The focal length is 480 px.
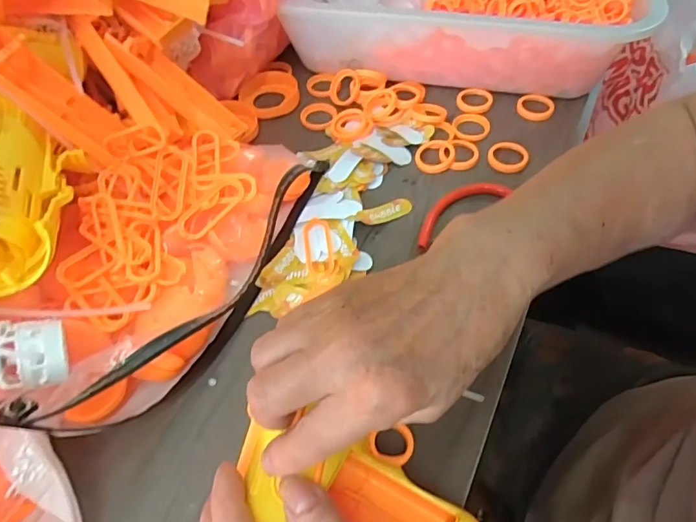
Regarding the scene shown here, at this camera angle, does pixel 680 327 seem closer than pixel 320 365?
No

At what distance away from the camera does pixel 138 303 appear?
31.1 centimetres

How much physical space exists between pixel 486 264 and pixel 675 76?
1.389 feet

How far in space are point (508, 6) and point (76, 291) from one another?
0.421m

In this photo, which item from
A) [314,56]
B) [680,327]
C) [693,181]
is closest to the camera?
[693,181]

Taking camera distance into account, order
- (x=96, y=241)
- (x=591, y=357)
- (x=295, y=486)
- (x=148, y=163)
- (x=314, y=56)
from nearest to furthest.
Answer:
(x=295, y=486), (x=96, y=241), (x=148, y=163), (x=591, y=357), (x=314, y=56)

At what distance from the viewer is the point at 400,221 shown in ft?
1.270

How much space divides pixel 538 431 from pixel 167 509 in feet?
0.951

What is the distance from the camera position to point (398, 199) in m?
0.400

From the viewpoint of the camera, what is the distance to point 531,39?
39.8cm

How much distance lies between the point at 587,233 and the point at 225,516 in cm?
20.9

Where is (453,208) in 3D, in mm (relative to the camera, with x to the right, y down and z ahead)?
(87, -43, 389)

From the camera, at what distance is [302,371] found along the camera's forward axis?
193 mm

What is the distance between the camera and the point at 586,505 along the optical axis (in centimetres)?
27.8

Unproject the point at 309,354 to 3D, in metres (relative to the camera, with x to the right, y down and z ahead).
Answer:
(-0.015, 0.037, 0.194)

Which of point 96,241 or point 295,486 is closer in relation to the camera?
point 295,486

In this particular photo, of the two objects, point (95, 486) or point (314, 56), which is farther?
point (314, 56)

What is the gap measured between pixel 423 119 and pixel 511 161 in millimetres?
90

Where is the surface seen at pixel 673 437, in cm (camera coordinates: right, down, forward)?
(18.5, 10.0, 25.8)

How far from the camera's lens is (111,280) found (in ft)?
1.052

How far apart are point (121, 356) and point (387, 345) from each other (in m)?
0.170

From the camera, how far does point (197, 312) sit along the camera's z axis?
1.043 ft

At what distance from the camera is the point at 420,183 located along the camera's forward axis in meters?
0.412
